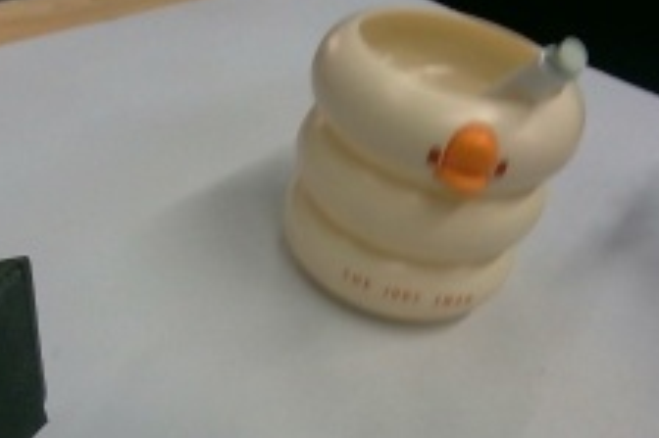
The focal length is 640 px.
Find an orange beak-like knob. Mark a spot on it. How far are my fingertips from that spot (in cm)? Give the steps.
Where the fingertips would meet: pixel (348, 301), depth ≈ 11.4 cm
Orange beak-like knob: pixel (469, 157), depth ≈ 20.3 cm
Forward = object depth − fingertip depth = 20.3 − 11.4 = 8.9 cm
Right of the fingertips ≈ 4.6 cm
Down from the fingertips ≈ -4.0 cm
Distance = √(forward² + right² + down²) = √(8.9² + 4.6² + (-4.0)²) = 10.8 cm
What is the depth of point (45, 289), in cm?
24.9
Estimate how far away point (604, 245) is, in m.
0.341
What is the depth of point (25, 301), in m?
0.083
